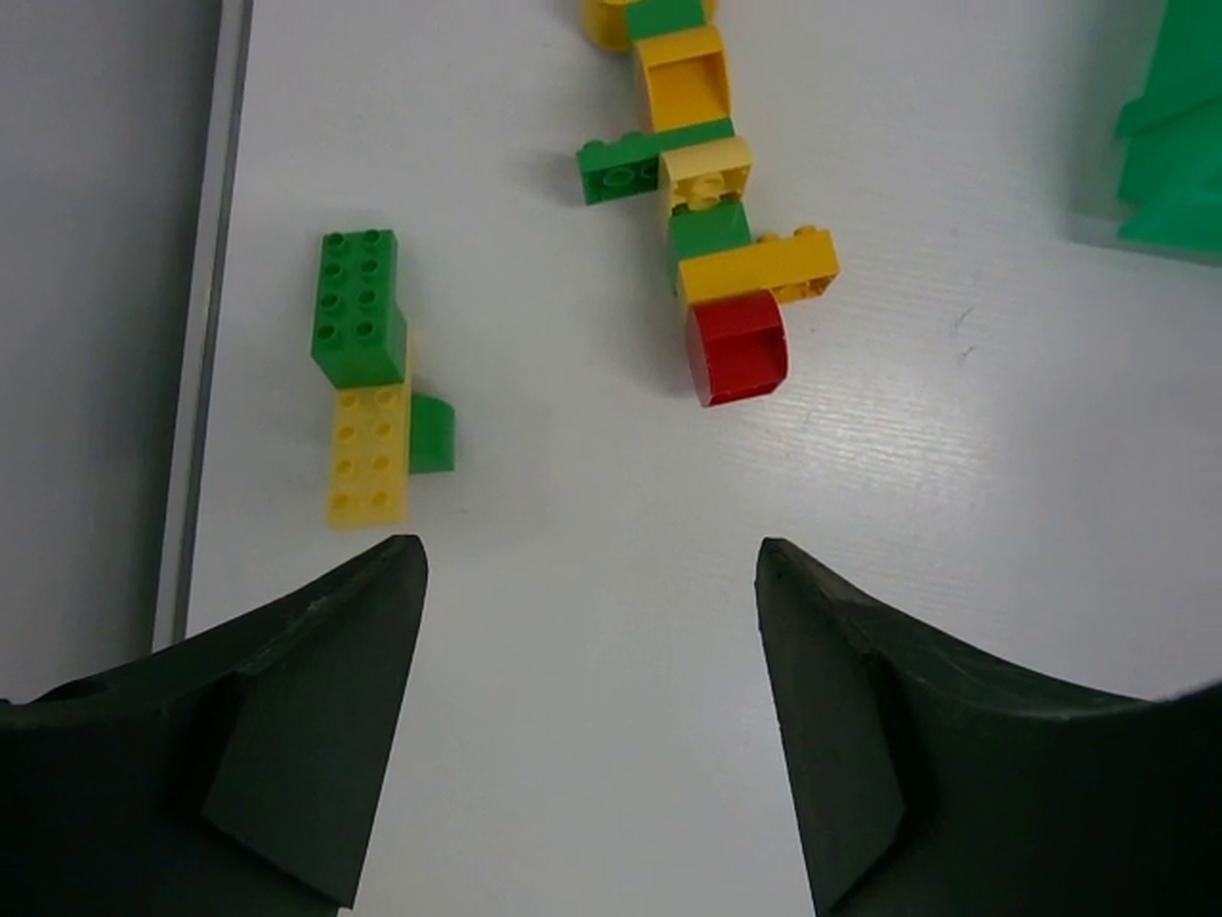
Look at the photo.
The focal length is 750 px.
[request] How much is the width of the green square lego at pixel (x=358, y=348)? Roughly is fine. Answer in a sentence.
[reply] That'd be about 3 cm.
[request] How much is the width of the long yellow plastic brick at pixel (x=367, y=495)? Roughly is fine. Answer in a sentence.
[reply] That'd be about 3 cm.
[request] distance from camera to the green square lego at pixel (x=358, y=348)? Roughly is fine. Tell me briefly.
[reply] Looks like 30 cm.
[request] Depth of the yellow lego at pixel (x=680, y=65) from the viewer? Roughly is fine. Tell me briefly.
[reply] Close to 29 cm.
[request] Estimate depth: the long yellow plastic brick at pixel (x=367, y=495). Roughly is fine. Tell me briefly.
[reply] 31 cm or so.
